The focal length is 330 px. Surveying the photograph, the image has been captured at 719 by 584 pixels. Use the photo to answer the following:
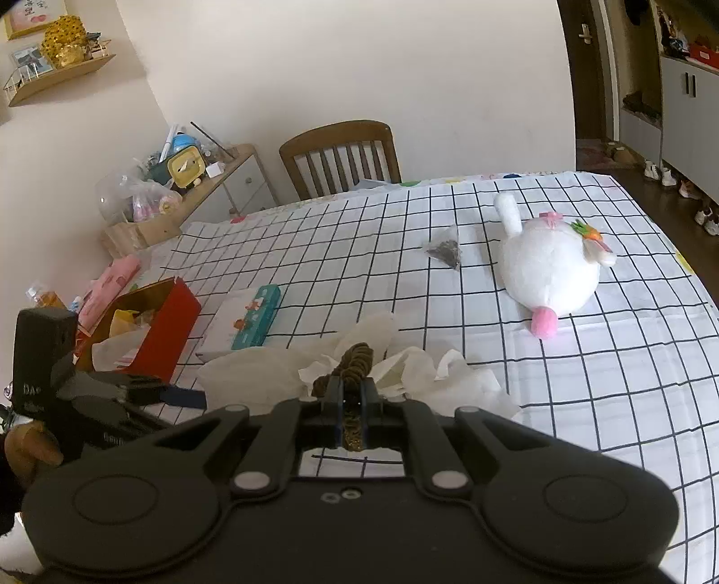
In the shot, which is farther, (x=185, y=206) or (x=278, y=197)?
(x=278, y=197)

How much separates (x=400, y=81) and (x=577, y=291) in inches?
42.33

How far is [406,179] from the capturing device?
125.4cm

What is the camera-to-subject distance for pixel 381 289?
400 millimetres

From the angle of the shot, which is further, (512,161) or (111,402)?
(512,161)

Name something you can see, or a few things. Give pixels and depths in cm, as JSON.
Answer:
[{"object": "checked tablecloth", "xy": [584, 382], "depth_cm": 23.2}]

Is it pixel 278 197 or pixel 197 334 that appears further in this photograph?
pixel 278 197

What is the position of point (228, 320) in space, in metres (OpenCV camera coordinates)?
(-0.159, 0.016, 0.409)

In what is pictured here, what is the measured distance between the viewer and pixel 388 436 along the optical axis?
0.093 meters

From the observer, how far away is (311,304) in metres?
0.418

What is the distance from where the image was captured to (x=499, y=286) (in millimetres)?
345

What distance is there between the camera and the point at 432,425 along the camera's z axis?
0.081 m

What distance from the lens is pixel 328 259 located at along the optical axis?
1.580 feet

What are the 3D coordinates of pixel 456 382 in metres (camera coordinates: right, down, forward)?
(0.084, 0.060, 0.257)

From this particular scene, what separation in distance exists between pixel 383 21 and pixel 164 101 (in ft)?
3.134

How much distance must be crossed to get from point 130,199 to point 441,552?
1102 millimetres

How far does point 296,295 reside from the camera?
1.449 ft

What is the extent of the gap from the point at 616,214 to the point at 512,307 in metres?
0.271
